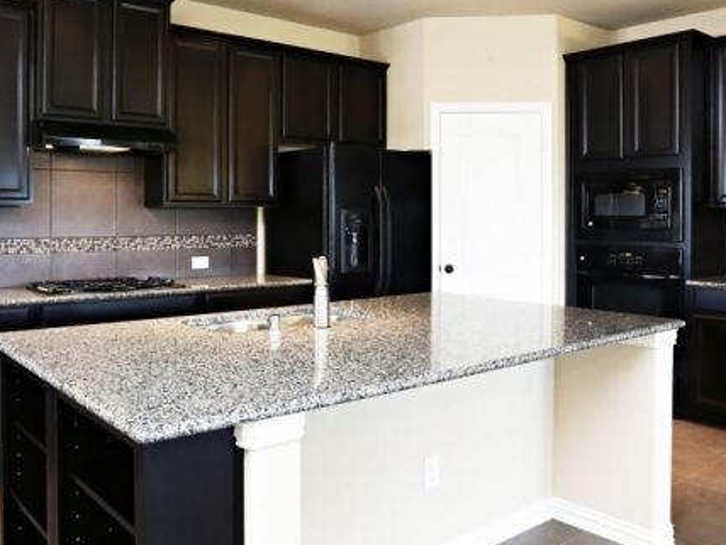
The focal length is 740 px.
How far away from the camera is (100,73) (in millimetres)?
3808

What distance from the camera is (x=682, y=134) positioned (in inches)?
176

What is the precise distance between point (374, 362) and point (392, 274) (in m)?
2.85

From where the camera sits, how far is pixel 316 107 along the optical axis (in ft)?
16.0

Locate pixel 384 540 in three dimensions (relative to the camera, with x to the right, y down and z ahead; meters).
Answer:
(0.07, 0.88, 2.51)

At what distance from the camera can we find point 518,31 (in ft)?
16.4

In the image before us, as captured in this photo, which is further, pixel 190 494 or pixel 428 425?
pixel 428 425

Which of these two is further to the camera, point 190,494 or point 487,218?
point 487,218

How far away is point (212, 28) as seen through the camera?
4662 millimetres

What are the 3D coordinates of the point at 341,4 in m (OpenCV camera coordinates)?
(-0.14, -1.71, 4.65)

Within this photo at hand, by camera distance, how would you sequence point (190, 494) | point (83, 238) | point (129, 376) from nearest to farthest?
point (190, 494)
point (129, 376)
point (83, 238)

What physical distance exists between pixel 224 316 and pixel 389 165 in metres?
2.30

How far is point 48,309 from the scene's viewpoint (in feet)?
11.5

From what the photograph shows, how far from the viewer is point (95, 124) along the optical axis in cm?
380

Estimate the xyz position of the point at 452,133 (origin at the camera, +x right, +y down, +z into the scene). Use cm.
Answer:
(61, -96, 507)

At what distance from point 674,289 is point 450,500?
99.8 inches

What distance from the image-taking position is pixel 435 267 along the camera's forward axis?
5.12 meters

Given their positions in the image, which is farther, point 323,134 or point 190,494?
point 323,134

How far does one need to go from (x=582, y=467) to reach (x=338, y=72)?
10.1 feet

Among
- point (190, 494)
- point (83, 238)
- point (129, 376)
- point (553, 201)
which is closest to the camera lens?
point (190, 494)

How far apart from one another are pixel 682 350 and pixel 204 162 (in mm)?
3125

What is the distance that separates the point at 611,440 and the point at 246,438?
6.08 feet

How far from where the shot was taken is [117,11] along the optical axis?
12.6 feet
